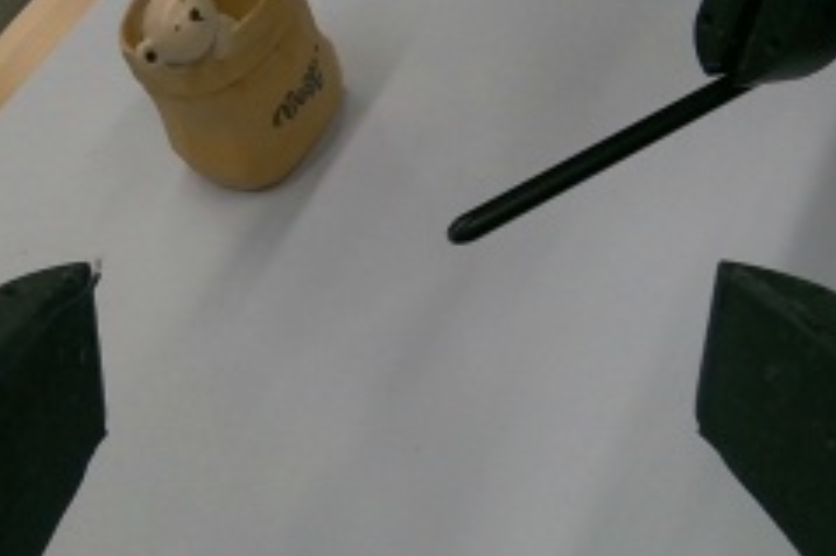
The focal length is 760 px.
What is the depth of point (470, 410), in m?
0.259
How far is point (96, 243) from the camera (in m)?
0.363
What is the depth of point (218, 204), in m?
0.349
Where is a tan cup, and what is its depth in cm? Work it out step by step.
Position in the image: (246, 106)
Edges: (158, 104), (312, 23)
Span in the image = √((312 − 158)² + (104 − 23)²) = 174 px
Real span ≈ 7.2 cm
Depth = focal length × real span / span in the image = 760 × 7.2 / 174 = 31.4 cm
